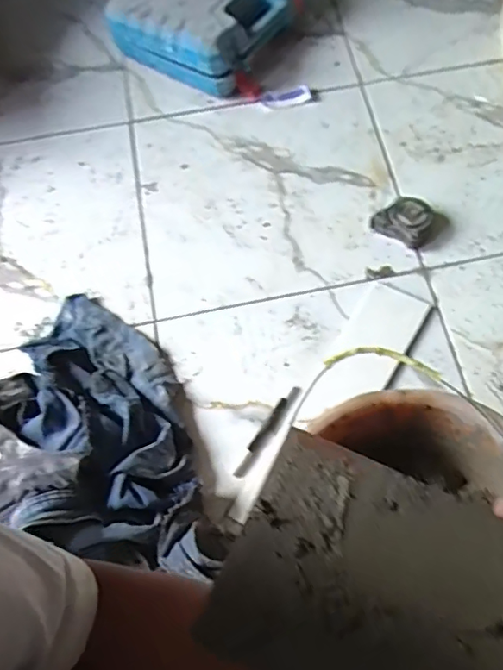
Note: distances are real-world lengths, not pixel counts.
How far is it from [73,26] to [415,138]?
708mm

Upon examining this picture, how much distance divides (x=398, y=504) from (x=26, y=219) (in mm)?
844

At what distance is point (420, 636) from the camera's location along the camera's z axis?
0.23 metres

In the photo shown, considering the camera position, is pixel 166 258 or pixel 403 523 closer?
pixel 403 523

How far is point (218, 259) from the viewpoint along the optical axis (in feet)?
2.76

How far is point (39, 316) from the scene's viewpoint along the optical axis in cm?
83.7

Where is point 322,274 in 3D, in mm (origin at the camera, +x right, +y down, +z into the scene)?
(112, -82, 805)

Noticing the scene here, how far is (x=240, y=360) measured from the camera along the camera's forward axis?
74.3cm

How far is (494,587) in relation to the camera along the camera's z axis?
233 mm

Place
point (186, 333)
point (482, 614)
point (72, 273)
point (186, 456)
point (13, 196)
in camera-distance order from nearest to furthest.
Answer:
1. point (482, 614)
2. point (186, 456)
3. point (186, 333)
4. point (72, 273)
5. point (13, 196)

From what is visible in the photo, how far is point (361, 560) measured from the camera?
0.824ft

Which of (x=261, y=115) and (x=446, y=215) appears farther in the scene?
(x=261, y=115)

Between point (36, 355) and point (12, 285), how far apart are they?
17.9 cm

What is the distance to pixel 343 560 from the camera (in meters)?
0.25

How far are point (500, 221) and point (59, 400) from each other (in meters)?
0.69

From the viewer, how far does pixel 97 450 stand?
625 millimetres

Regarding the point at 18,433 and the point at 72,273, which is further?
the point at 72,273

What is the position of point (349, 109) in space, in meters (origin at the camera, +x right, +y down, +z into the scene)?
(0.178, -0.369, 0.968)

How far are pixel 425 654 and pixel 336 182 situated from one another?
78.3 cm

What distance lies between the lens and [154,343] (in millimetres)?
772

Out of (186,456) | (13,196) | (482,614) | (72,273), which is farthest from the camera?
(13,196)

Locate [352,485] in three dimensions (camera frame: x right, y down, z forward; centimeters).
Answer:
(5.6, 8.4, 27.0)

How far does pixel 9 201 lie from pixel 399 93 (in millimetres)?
678
